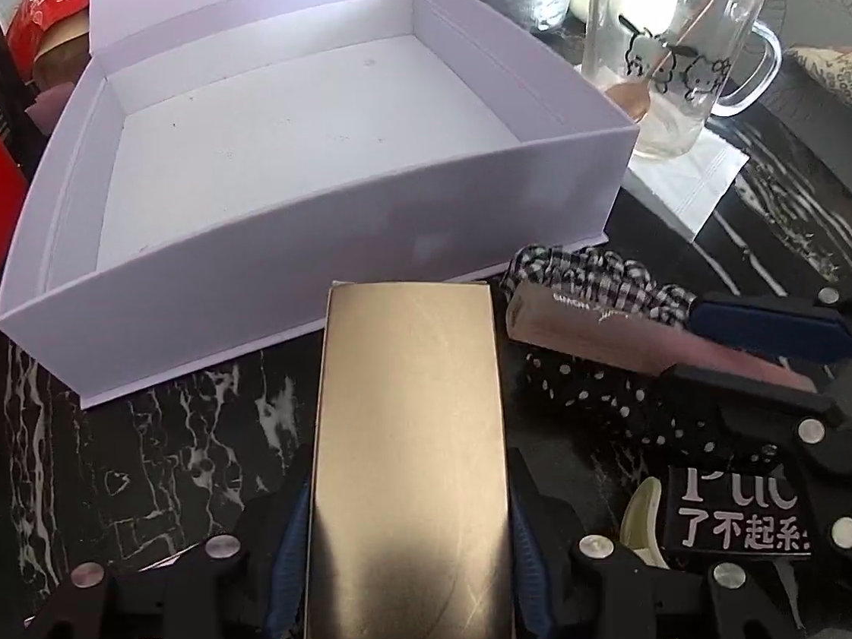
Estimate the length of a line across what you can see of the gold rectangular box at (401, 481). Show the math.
Physical span ~ 4.3 cm
Opposite edges: (314, 480), (506, 484)
Apparent span = sqrt((506 - 314)**2 + (484 - 480)**2) = 192 px
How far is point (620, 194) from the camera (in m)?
0.193
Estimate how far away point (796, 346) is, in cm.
10.3
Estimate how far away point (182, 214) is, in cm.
19.3
